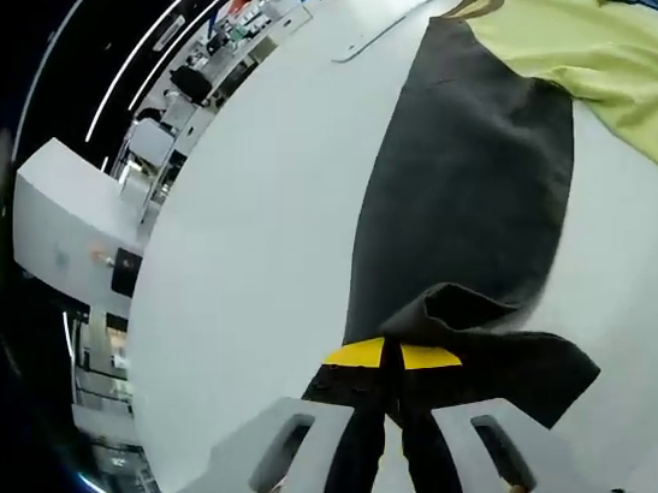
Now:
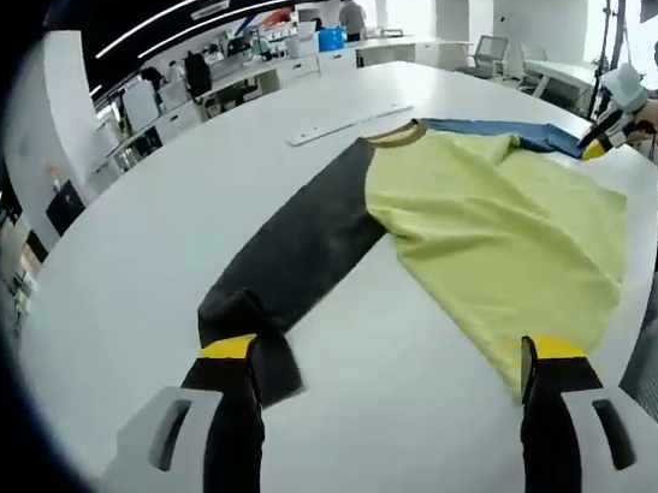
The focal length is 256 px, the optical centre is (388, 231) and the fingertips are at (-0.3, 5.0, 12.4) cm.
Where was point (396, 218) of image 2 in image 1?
[579, 77]
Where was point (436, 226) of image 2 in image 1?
[622, 82]
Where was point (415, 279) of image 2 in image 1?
[651, 157]
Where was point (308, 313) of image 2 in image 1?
[556, 257]
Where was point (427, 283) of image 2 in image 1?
out of view
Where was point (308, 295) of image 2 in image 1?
[544, 230]
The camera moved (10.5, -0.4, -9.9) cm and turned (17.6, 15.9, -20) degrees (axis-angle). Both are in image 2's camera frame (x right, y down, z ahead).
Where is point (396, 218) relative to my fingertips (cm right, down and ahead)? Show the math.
In image 1: (579, 77)
Lens distortion: too large to triangulate
Estimated depth ≈ 27.2 cm
Right of the camera = (x − centre x) × depth / focal length = (396 − 388) × 27.2 / 256 = 0.8 cm
Down from the camera = (y − centre y) × depth / focal length = (218 − 231) × 27.2 / 256 = -1.4 cm
Offset = (right, down, depth) − fingertips = (0.8, -1.4, 27.2) − (-0.3, 5.0, 12.4) = (1.1, -6.4, 14.8) cm
Would the fingertips close on that exact spot? no
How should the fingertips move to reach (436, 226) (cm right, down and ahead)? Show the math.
In image 1: (622, 82)
Lens distortion: too large to triangulate
Estimated depth ≈ 26.5 cm
Right of the camera = (x − centre x) × depth / focal length = (436 − 388) × 26.5 / 256 = 5.0 cm
Down from the camera = (y − centre y) × depth / focal length = (226 − 231) × 26.5 / 256 = -0.5 cm
Offset = (right, down, depth) − fingertips = (5.0, -0.5, 26.5) − (-0.3, 5.0, 12.4) = (5.3, -5.5, 14.1) cm
Would the fingertips close on that exact spot? no
